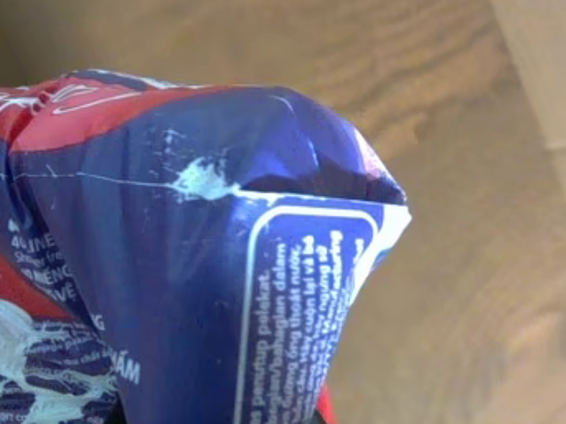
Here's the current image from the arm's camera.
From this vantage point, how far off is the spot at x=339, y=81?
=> Roughly 0.353 meters
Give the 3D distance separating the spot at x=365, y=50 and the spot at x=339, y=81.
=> Roughly 0.041 meters
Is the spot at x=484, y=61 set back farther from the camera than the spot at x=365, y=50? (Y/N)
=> Y
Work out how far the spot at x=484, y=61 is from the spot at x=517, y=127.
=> Roughly 0.065 meters
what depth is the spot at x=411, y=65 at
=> Roughly 0.410 meters
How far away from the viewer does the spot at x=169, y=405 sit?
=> Roughly 0.061 meters
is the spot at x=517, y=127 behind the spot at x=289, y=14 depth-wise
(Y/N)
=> Y
